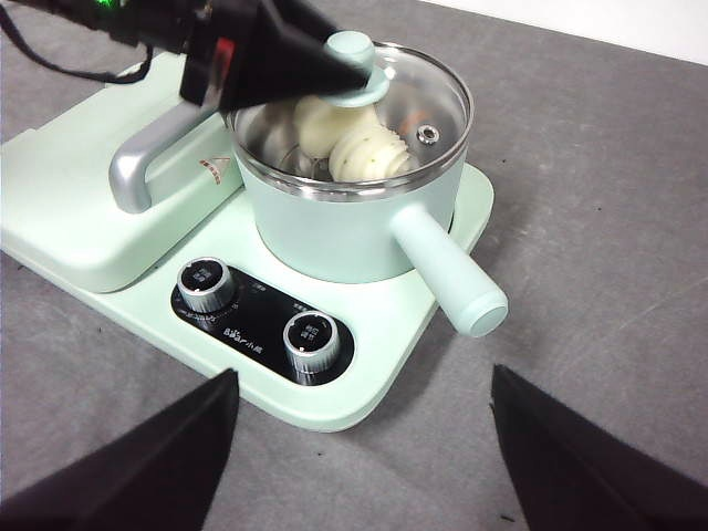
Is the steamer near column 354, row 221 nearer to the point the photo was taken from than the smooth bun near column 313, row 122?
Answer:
Yes.
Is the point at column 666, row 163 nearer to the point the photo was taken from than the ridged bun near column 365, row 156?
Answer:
No.
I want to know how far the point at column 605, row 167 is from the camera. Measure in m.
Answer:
0.498 metres.
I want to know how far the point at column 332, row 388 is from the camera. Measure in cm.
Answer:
29.2 centimetres.
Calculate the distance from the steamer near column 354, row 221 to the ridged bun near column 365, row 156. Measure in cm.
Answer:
5.7 centimetres.
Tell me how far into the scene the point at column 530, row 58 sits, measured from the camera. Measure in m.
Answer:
0.631 metres.
